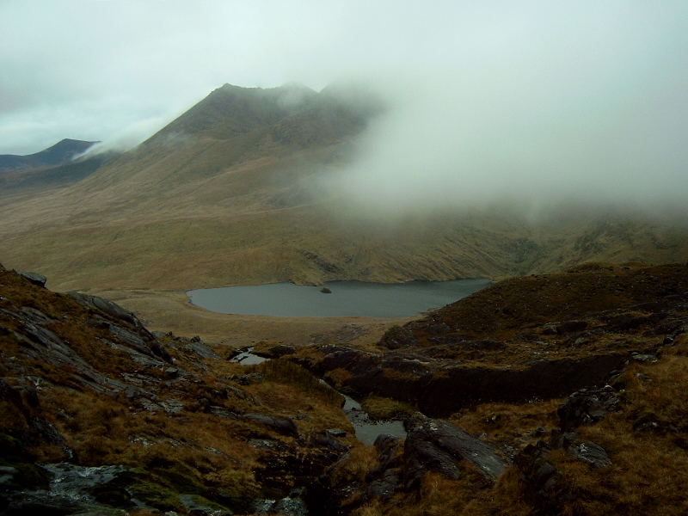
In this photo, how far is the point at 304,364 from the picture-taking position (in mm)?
58469

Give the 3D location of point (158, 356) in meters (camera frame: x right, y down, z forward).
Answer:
(-15.97, 8.48, 35.12)

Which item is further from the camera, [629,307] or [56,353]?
[629,307]

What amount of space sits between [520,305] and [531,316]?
3.38m

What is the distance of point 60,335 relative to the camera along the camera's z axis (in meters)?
26.0

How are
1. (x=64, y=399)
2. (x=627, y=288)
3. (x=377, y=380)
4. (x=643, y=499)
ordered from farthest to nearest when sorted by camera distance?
(x=627, y=288)
(x=377, y=380)
(x=64, y=399)
(x=643, y=499)

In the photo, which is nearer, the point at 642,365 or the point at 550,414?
the point at 642,365

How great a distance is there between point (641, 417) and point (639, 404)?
1007mm

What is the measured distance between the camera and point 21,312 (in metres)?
25.2

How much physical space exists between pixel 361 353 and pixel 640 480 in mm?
42889

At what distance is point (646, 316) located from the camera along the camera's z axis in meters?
42.2

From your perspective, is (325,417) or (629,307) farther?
(629,307)

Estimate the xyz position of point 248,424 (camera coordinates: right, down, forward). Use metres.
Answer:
(-6.44, 11.17, 27.38)

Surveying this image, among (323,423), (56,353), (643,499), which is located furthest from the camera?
(323,423)

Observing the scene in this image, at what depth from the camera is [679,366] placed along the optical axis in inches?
738

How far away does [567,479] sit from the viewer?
516 inches

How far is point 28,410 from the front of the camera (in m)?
14.4

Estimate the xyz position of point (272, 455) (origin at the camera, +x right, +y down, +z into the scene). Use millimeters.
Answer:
(-4232, 11633, 24031)

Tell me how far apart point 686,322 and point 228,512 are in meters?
38.1

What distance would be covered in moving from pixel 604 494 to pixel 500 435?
1438cm

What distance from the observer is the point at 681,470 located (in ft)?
42.0

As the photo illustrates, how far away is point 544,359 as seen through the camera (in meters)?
37.0

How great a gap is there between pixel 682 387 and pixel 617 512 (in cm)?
828
